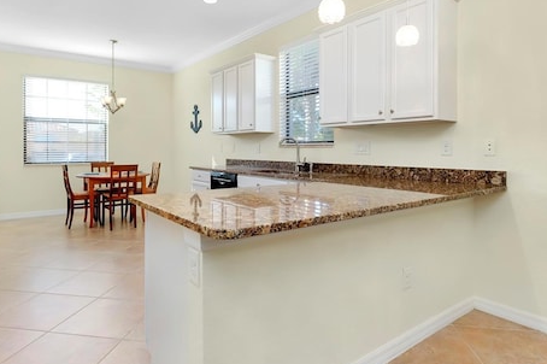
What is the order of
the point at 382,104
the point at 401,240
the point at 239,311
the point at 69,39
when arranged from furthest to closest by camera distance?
the point at 69,39
the point at 382,104
the point at 401,240
the point at 239,311

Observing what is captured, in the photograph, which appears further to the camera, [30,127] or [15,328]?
[30,127]

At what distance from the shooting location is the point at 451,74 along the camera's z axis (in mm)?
2598

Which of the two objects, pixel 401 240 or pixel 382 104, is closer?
pixel 401 240

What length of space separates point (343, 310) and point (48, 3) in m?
4.36

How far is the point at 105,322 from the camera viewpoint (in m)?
2.39

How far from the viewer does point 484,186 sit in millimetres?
2490

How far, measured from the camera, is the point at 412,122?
110 inches

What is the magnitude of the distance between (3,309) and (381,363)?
255cm

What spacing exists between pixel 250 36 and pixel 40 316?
3926 millimetres

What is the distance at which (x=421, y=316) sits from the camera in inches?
87.7

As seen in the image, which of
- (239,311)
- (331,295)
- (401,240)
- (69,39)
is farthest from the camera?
(69,39)

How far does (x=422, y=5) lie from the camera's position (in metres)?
2.50

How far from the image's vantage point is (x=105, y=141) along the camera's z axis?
6.42m

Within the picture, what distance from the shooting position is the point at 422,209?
216 centimetres

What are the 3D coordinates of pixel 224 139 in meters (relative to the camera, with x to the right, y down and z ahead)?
(-0.77, -0.68, 5.53)

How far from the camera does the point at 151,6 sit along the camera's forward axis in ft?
12.8

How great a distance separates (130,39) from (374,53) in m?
3.86

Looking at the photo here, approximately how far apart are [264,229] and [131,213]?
469cm

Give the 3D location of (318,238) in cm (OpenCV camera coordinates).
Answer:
(20, 24, 162)

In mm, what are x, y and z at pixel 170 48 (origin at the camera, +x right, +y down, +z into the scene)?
(-1678, -2169, 5610)

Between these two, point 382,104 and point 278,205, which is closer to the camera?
point 278,205

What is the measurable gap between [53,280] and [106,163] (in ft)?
10.5
